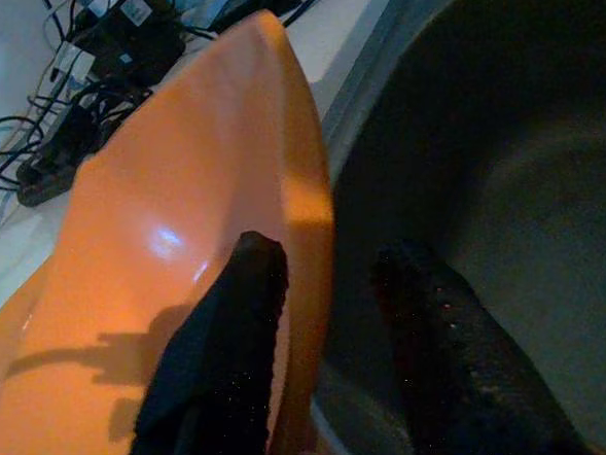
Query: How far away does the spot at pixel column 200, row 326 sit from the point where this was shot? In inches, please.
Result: 2.6 inches
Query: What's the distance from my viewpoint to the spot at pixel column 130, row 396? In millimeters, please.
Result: 186 millimeters
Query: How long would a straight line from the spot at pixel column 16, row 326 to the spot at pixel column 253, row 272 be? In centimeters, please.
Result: 18.3 centimeters
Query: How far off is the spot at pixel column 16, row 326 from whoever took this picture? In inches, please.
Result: 7.9 inches
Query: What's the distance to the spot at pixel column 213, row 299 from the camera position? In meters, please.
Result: 0.072 meters
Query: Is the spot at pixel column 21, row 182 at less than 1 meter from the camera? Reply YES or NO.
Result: YES
